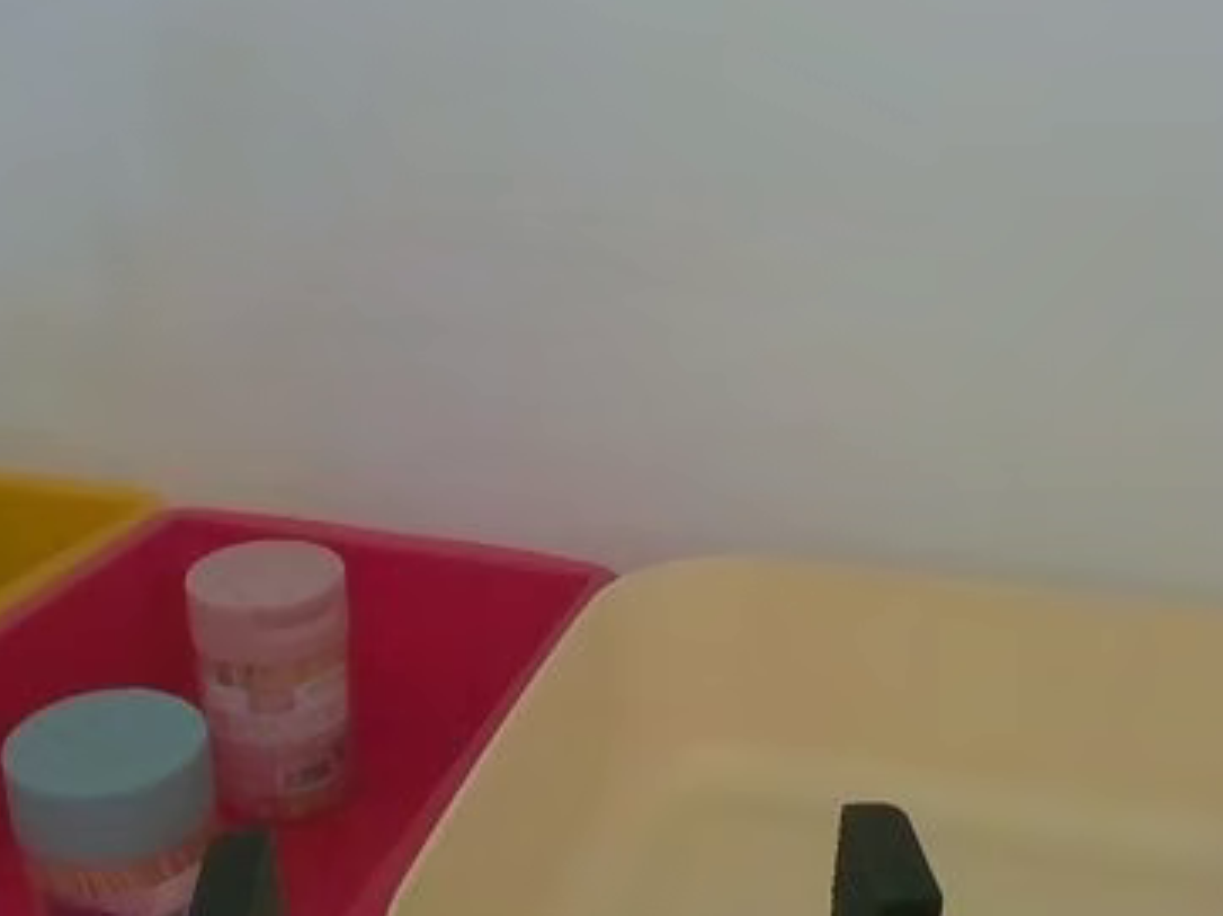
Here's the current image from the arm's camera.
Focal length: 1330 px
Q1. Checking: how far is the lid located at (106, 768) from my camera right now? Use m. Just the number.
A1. 0.310

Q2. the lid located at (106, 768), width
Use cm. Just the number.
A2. 4.6

